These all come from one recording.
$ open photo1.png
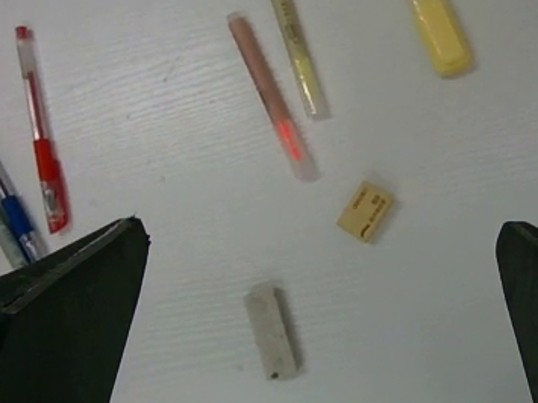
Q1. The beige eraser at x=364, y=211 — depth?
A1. Roughly 362 mm.

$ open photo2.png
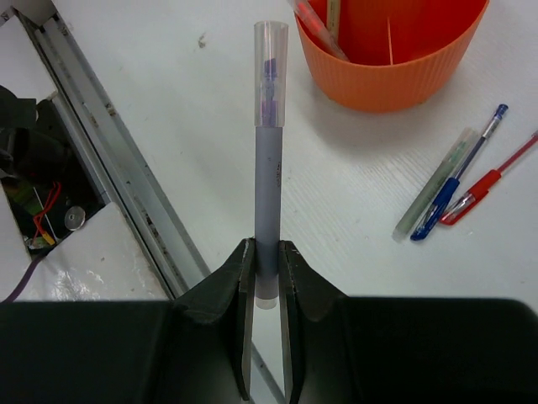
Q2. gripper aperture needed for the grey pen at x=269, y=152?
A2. Roughly 11 mm.

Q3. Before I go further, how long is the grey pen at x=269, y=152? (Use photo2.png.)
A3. Roughly 117 mm.

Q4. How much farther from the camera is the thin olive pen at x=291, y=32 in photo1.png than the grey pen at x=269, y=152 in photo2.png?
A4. 251 mm.

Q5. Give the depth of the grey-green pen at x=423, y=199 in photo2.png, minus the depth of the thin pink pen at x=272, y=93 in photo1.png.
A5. -90 mm.

